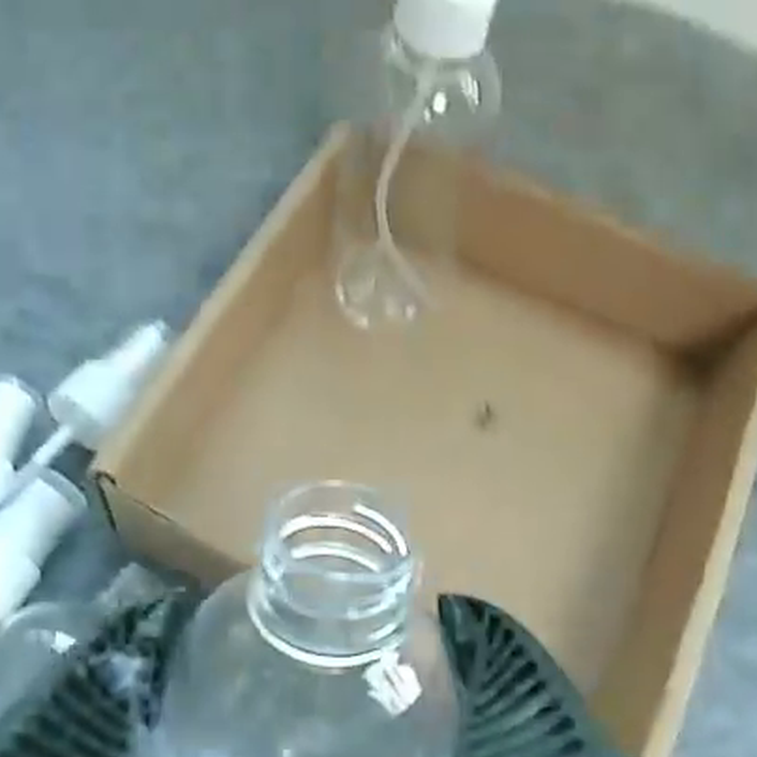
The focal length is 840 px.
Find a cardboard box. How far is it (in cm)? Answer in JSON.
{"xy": [564, 426], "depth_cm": 27.7}
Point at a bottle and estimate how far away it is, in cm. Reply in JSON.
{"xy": [418, 79], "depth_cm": 21.0}
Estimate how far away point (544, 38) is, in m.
0.364
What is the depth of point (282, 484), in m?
0.258
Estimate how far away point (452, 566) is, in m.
0.251
